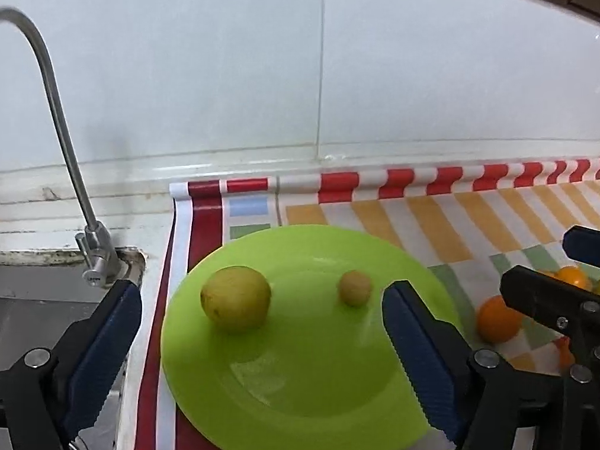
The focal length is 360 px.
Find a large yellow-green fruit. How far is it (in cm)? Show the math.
Position in the image: (234, 297)
Edge pixels: (200, 299), (269, 299)
Span in the image = 269 - 200 = 69 px
True span ≈ 4.8 cm
Distance = focal length * true span / span in the image = 360 * 4.8 / 69 = 25.0 cm
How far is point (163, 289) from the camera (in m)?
0.303
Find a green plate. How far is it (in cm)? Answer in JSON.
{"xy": [310, 393], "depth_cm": 21.4}
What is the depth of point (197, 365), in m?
0.223
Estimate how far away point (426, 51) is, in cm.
32.9
